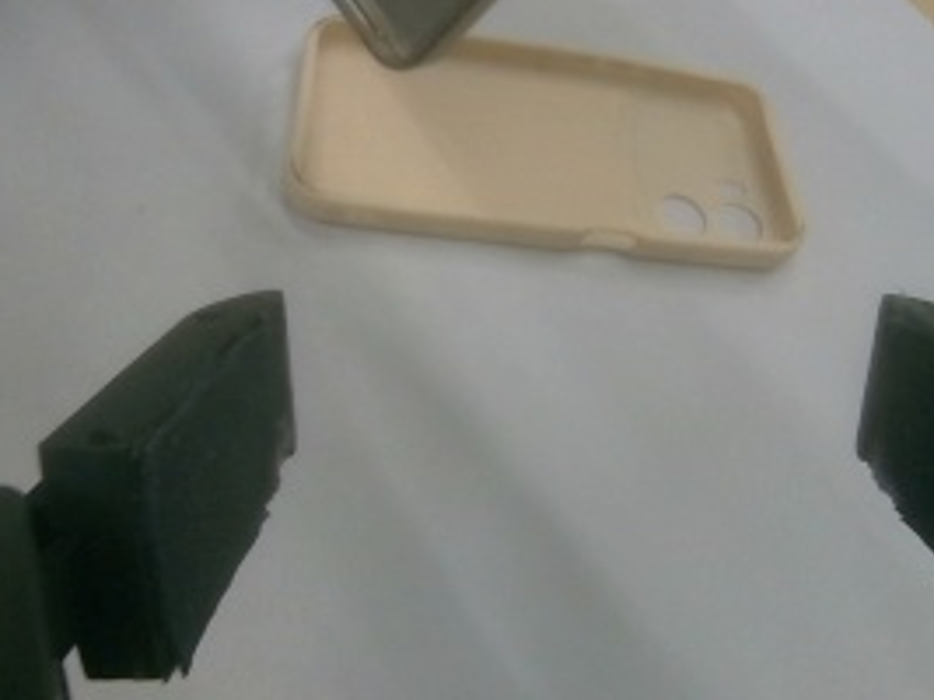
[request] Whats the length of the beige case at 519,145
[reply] about 17 cm
